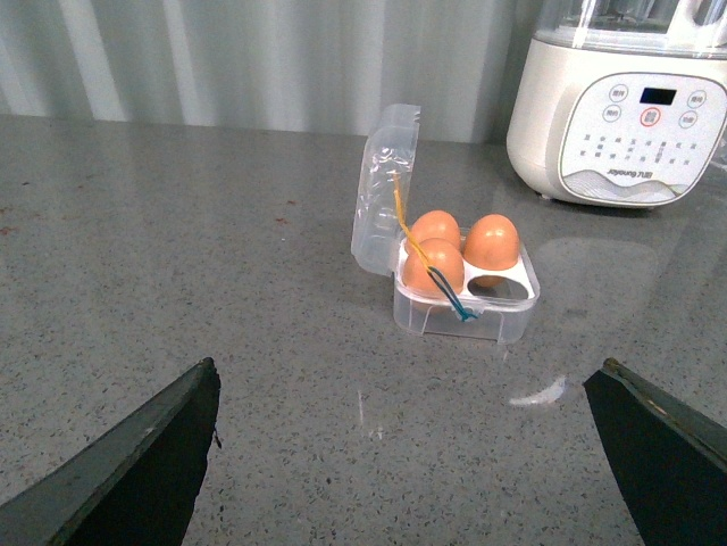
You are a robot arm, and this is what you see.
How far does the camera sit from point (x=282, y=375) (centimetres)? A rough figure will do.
Roughly 29 cm from the viewpoint.
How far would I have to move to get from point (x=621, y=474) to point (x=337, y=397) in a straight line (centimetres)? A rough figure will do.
Close to 20 cm.
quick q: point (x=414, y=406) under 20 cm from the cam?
no
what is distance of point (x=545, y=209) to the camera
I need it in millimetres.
About 530 mm from the camera.
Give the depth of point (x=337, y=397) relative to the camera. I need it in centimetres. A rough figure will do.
It's 27 cm away.
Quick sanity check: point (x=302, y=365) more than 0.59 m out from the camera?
no
